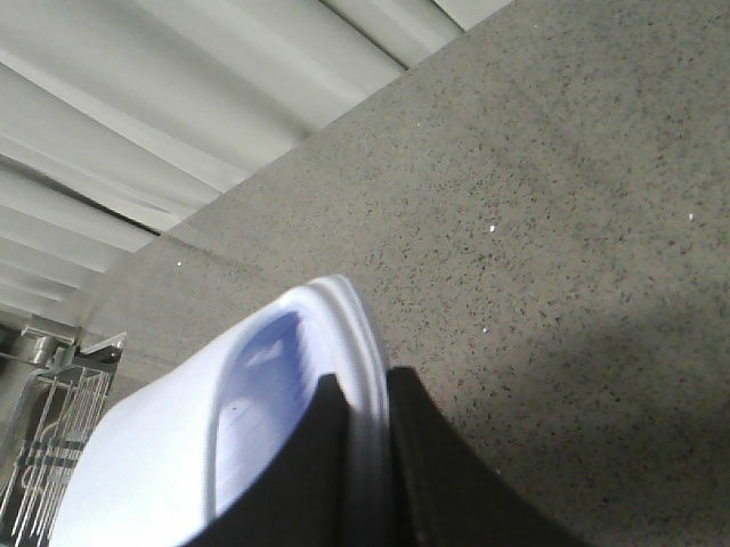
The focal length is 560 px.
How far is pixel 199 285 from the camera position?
770 mm

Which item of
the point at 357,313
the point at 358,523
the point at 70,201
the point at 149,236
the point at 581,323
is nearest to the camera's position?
the point at 358,523

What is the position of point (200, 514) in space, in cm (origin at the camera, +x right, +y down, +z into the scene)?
(-4.0, 6.0, 13.4)

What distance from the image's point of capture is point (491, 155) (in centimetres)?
43.0

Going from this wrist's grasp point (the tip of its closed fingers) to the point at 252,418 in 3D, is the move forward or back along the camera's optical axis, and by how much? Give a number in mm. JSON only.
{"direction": "forward", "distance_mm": 50}

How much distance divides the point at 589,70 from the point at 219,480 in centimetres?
36.0

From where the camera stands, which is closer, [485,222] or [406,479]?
[406,479]

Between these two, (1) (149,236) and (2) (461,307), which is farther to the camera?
(1) (149,236)

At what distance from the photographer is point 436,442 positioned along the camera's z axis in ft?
0.279

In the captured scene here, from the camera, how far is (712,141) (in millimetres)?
303

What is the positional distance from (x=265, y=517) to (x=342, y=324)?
5.6cm

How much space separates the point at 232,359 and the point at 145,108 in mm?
606

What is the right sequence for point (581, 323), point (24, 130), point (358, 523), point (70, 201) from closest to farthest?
1. point (358, 523)
2. point (581, 323)
3. point (24, 130)
4. point (70, 201)

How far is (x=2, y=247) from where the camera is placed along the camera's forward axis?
1.123 metres

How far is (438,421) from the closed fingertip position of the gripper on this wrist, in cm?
2.8

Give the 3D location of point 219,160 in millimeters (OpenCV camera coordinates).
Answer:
(-203, -138, 761)

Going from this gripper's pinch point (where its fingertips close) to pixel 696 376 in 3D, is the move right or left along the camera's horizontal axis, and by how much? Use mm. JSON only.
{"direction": "right", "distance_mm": 151}

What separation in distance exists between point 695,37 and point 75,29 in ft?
1.875

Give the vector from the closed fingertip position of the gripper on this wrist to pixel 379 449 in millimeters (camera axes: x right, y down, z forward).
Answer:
(1, -1, -27)

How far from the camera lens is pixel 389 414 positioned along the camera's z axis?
95 millimetres

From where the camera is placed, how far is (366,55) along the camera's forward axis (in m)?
0.576

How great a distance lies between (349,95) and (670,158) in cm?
38.6

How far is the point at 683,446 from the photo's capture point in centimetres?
25.4

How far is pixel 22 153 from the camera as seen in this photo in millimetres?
814

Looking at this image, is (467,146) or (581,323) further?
(467,146)

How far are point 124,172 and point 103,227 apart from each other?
0.238 meters

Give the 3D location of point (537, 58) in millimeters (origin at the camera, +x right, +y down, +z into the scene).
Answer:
(131, -158, 436)
